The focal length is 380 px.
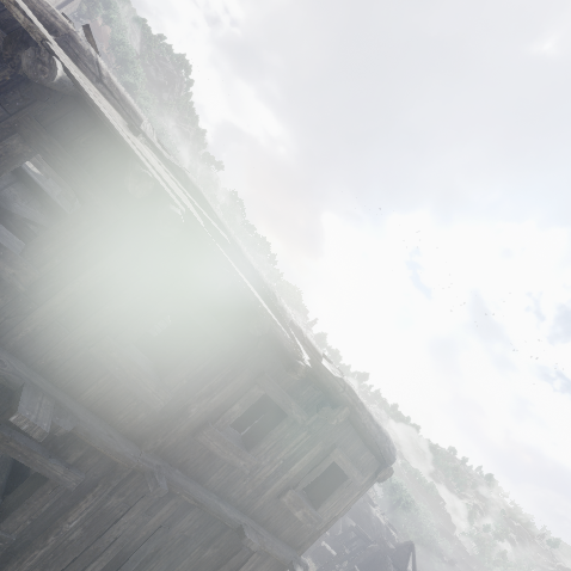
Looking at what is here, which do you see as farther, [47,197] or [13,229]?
[47,197]

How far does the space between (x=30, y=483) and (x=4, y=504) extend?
1.45 feet

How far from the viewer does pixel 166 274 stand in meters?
4.90

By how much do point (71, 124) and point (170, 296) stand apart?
2.24 metres

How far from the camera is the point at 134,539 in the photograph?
5988mm

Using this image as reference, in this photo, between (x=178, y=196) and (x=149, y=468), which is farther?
(x=149, y=468)

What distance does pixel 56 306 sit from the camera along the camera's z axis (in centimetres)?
444

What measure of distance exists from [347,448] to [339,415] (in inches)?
38.3

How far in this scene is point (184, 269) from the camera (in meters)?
4.99

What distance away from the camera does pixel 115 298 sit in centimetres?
472

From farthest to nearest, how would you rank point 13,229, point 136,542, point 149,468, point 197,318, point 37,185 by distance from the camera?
point 37,185
point 13,229
point 136,542
point 149,468
point 197,318

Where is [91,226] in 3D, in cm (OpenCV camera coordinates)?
(-225, -68, 433)

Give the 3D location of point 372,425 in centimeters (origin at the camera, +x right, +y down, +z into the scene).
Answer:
(164, 269, 746)

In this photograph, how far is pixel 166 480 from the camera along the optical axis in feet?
18.6

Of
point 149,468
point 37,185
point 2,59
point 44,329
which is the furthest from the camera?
point 37,185

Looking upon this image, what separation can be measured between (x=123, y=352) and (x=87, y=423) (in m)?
1.05

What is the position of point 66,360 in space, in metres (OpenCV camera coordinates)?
(-2.73, 0.92, 4.69)

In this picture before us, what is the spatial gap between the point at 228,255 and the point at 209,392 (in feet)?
6.96

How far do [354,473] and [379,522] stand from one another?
6396 cm

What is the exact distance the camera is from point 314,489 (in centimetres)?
791

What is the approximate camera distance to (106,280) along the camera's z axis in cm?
460

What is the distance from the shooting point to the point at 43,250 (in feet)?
13.6

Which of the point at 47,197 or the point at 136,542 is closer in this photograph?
the point at 136,542
